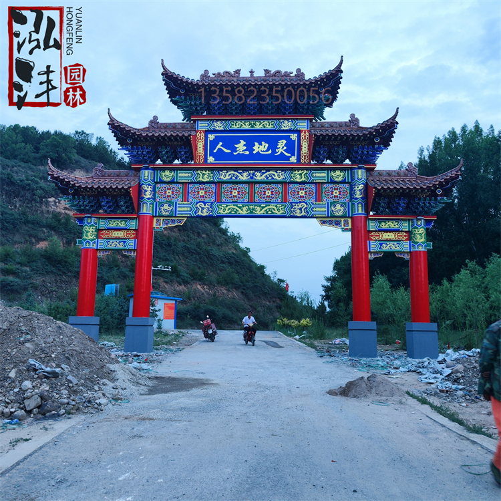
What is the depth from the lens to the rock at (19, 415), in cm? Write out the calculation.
Opposite edges: (10, 415), (27, 415)
Physical span parallel to the image plane: about 18.3 cm
Span in the image = 27 - 10 = 17 px
Focal length: about 390 px
Depth = focal length * physical span / span in the image = 390 * 18.3 / 17 = 419.8 cm
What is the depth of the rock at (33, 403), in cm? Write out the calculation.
Opposite edges: (24, 406), (41, 398)
Physical span parallel to the image plane: about 20.3 cm
Span in the image = sqrt((41 - 24)^2 + (406 - 398)^2) = 19 px
Depth = focal length * physical span / span in the image = 390 * 20.3 / 19 = 416.7 cm
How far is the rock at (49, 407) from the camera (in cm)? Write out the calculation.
Opposite edges: (39, 411), (56, 406)
Physical span parallel to the image plane: about 20.3 cm
Span in the image = sqrt((56 - 39)^2 + (411 - 406)^2) = 18 px
Depth = focal length * physical span / span in the image = 390 * 20.3 / 18 = 439.8 cm
